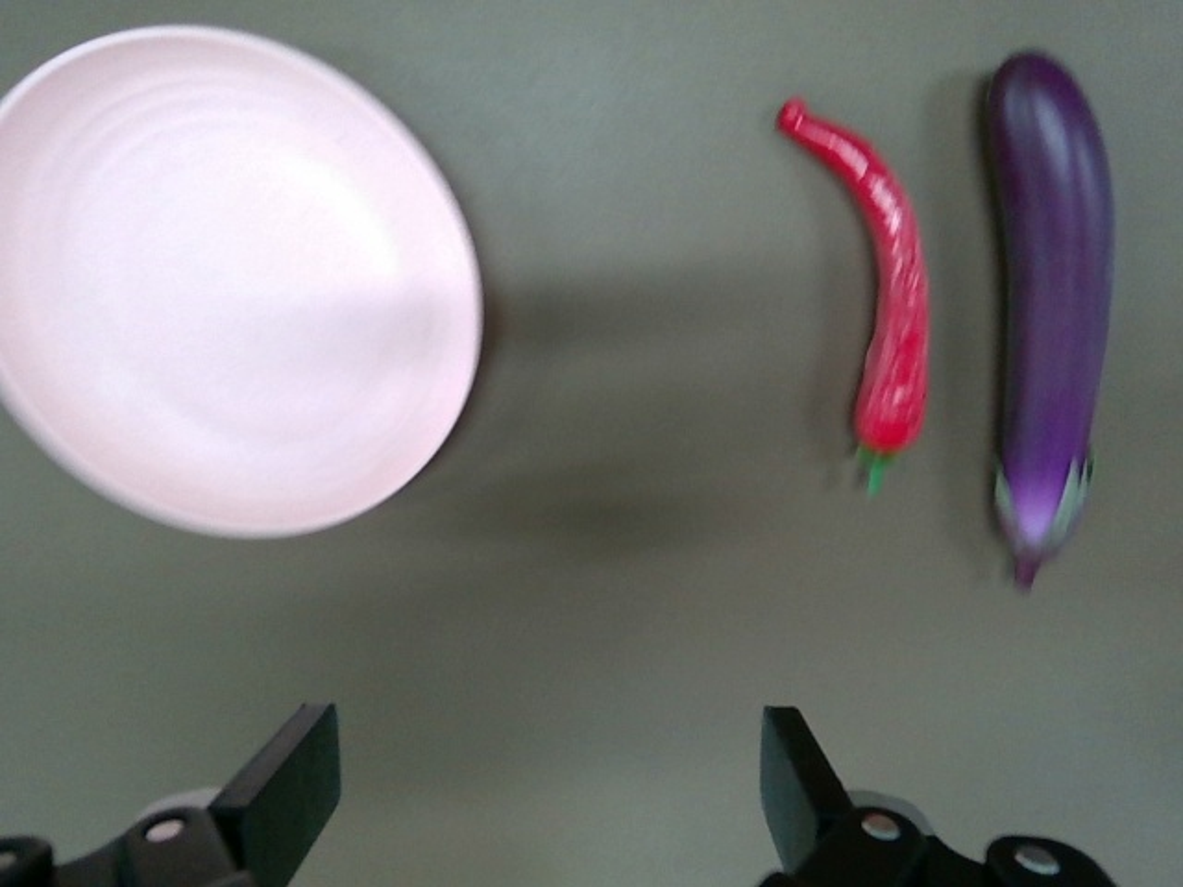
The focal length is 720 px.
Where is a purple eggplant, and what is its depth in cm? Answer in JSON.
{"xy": [1048, 161], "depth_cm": 28.3}
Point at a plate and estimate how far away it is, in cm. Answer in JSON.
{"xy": [241, 281], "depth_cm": 29.6}
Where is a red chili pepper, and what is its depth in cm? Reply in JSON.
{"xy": [893, 392], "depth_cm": 31.6}
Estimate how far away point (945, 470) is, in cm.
35.8
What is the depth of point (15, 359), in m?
0.28
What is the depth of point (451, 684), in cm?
37.4
